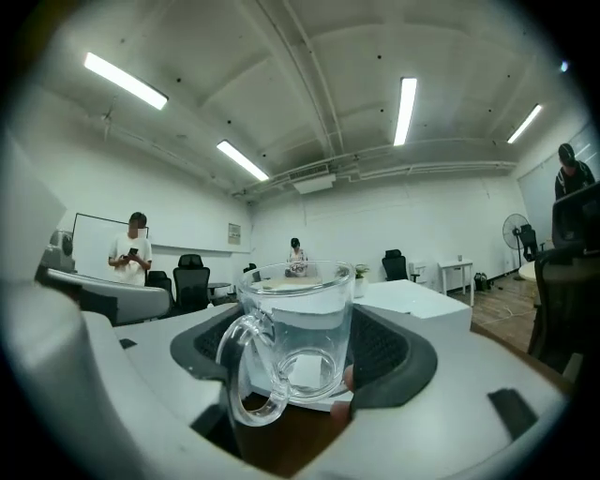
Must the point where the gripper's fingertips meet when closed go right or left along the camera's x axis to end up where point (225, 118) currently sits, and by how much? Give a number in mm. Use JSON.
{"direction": "left", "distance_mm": 1288}

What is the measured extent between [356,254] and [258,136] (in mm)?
3299

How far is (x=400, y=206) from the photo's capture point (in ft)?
9.31

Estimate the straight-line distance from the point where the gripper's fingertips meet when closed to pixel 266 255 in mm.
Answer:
4149

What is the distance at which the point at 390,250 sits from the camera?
262.6cm

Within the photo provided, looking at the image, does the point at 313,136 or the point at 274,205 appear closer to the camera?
the point at 313,136

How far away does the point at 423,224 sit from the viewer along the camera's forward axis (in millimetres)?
2577

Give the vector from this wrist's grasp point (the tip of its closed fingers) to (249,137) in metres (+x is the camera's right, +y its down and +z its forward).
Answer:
(-0.986, -2.034, 2.266)

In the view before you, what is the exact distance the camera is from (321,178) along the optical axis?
3.03 meters

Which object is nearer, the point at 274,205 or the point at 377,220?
the point at 377,220

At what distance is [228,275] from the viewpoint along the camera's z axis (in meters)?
3.44

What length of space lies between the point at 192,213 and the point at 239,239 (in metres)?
1.52

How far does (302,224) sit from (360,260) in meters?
1.74

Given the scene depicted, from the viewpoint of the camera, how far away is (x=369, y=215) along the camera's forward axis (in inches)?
123.03

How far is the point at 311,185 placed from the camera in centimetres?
328.5

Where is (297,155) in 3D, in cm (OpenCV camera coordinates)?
(-6.1, -194.1, 305.9)

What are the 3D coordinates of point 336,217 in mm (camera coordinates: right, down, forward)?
(895, -494, 3465)

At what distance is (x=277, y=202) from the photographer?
4.21 m

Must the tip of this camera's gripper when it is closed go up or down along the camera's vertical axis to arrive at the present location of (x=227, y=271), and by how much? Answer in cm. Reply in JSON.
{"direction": "down", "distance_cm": 83.3}

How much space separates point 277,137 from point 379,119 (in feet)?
6.89

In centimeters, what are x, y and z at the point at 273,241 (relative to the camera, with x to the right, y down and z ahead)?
(-78.8, 10.8, 409.2)

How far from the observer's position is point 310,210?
3.77 metres

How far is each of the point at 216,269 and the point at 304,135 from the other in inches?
142.08

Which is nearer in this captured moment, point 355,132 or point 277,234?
point 355,132

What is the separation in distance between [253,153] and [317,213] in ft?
6.98
